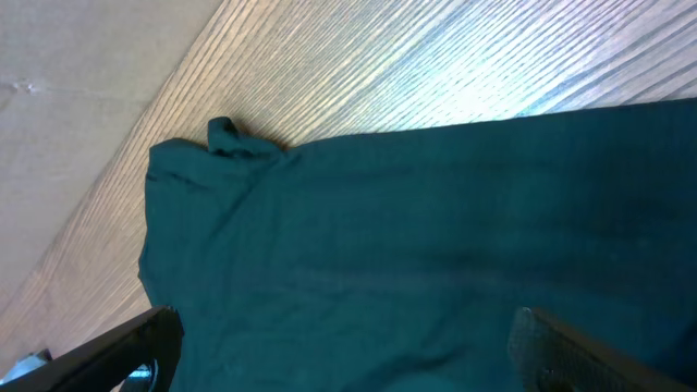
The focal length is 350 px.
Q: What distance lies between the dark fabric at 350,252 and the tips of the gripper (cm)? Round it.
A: The gap is 21 cm.
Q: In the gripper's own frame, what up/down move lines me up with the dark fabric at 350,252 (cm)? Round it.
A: The gripper should go 10 cm down.
